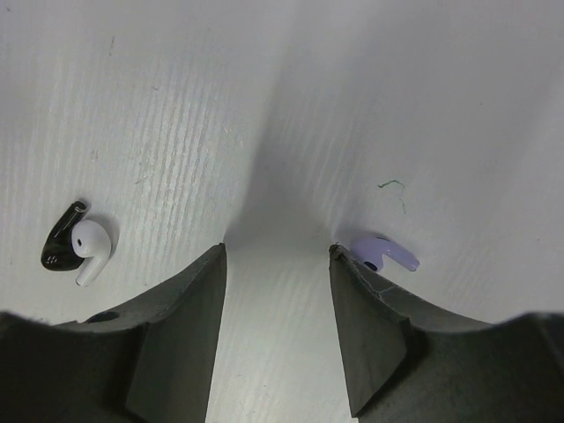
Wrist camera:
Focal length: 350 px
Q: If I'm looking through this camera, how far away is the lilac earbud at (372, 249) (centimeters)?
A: 15.3cm.
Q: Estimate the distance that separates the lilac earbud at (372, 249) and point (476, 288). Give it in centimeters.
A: 5.4cm.
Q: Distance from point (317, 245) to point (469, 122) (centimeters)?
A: 7.9cm.
